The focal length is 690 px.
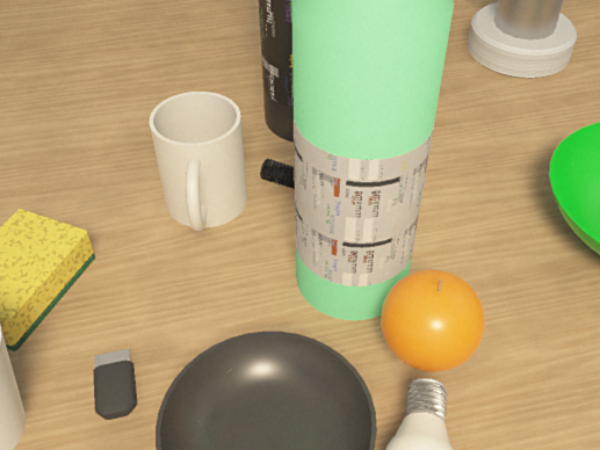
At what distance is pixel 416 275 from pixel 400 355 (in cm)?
5.5

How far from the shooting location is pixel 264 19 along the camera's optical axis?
591mm

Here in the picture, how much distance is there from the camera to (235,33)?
0.802 metres

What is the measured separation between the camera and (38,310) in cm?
50.3

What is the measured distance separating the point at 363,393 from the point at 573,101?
43.4cm

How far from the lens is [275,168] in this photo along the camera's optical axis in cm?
59.6

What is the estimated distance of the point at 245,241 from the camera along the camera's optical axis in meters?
0.568

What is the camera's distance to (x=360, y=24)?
34.4 centimetres

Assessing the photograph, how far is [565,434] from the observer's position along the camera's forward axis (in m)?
0.443

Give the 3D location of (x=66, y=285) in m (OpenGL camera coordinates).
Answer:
(-0.177, -0.046, -0.529)

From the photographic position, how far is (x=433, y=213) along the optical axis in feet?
1.934

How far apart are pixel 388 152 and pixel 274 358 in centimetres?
16.6

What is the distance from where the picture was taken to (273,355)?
1.539 feet

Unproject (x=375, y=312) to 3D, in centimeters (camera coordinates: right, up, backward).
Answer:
(5.6, -6.5, -50.7)

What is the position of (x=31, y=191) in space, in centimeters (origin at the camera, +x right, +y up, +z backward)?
(-23.5, 2.9, -61.2)

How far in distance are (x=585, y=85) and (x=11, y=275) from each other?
0.590 m
